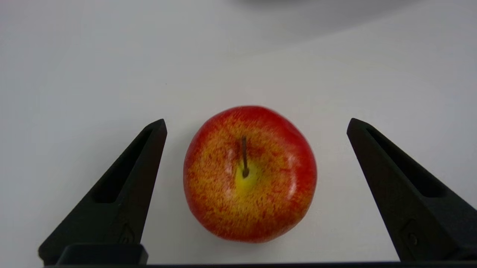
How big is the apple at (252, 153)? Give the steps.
True size ≈ 7.2 cm
Edge pixels: (241, 241), (258, 106)
Size in the image = √((258 − 241)² + (241 − 106)²) = 136 px
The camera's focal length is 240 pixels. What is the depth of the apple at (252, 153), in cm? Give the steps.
Depth = focal length × true size / size in the image = 240 × 7.2 / 136 = 12.7 cm
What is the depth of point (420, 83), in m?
0.199
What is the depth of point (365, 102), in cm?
19.7
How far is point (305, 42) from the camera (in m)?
0.218
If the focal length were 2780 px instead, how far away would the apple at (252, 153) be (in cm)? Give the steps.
Depth = focal length × true size / size in the image = 2780 × 7.2 / 136 = 147.2 cm
